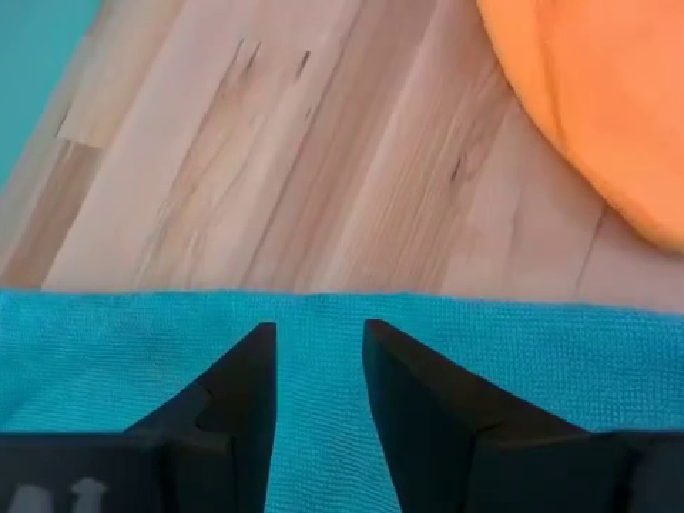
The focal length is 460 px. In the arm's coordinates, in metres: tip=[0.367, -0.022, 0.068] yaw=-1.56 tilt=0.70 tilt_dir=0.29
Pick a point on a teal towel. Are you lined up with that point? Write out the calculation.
Teal towel: at (86, 356)
Going straight down, the gripper lands at: (345, 368)
Error right in the picture ≈ -0.114 m
Error up in the picture ≈ 0.008 m
Picture right, in the arm's axes = (cos(yaw), sin(yaw)) = (cos(-1.56), sin(-1.56)) = (0.011, -1.000)
Picture up, in the arm's axes = (-sin(yaw), cos(yaw)) = (1.000, 0.011)
Move = error right × picture right + error up × picture up = -0.114 × (0.011, -1.000) + 0.008 × (1.000, 0.011) = (0.007, 0.114) m
Target = tip + move = (0.367, -0.022) + (0.007, 0.114) = (0.374, 0.092) m
Distance to move = √(0.007² + 0.114²) = 0.114 m
Lined up (within 0.02 m)? 0.114 ≥ 0.02, so no
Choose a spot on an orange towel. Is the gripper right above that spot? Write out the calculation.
Orange towel: at (614, 64)
Going straight down, the gripper lands at: (345, 368)
Error right in the picture ≈ 0.110 m
Error up in the picture ≈ 0.110 m
Picture right, in the arm's axes = (cos(yaw), sin(yaw)) = (cos(-1.56), sin(-1.56)) = (0.011, -1.000)
Picture up, in the arm's axes = (-sin(yaw), cos(yaw)) = (1.000, 0.011)
Move = error right × picture right + error up × picture up = 0.110 × (0.011, -1.000) + 0.110 × (1.000, 0.011) = (0.111, -0.109) m
Target = tip + move = (0.367, -0.022) + (0.111, -0.109) = (0.478, -0.131) m
Distance to move = √(0.111² + (-0.109)²) = 0.156 m
Lined up (within 0.02 m)? 0.156 ≥ 0.02, so no
